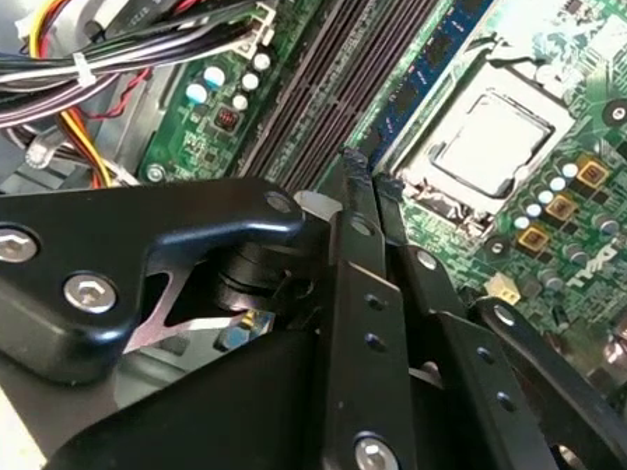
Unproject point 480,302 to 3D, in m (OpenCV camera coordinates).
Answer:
(0.036, 0.015, 0.120)

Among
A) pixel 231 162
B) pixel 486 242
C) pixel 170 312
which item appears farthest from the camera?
pixel 486 242

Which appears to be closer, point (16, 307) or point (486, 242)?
point (16, 307)

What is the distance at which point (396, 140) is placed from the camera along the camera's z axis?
0.720 ft

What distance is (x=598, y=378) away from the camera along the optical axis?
9.67 inches

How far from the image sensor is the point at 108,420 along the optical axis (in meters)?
0.062

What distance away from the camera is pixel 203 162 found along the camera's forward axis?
23.1 centimetres

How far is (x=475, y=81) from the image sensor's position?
207mm

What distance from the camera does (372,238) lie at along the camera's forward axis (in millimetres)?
121

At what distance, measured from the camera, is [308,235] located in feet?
0.394

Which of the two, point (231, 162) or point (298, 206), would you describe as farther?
point (231, 162)

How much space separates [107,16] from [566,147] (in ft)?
0.626

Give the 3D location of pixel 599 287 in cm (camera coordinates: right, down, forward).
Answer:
(13.7, 2.5, 26.4)

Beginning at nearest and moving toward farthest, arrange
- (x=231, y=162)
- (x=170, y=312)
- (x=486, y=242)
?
1. (x=170, y=312)
2. (x=231, y=162)
3. (x=486, y=242)

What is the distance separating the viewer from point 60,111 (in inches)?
6.26

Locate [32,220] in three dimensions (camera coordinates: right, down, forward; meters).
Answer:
(-0.040, -0.002, 0.078)

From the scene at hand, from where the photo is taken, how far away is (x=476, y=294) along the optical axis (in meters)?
0.263

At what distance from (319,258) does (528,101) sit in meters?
0.136

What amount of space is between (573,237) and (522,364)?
16.1 centimetres

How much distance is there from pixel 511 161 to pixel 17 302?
198 millimetres

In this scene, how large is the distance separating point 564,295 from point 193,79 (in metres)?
0.197

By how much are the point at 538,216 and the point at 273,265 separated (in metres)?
0.169

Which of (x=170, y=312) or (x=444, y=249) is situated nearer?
(x=170, y=312)
